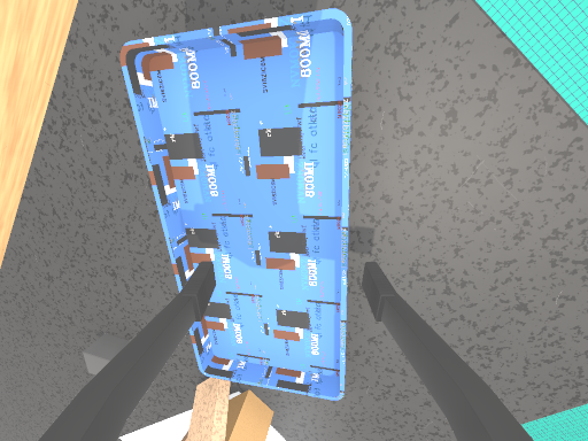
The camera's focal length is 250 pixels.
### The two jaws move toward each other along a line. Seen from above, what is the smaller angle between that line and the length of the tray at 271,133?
86°.

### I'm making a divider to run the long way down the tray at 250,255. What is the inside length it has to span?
31.6 cm.

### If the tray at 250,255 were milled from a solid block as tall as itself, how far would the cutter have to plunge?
2.3 cm.

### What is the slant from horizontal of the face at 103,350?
90°.

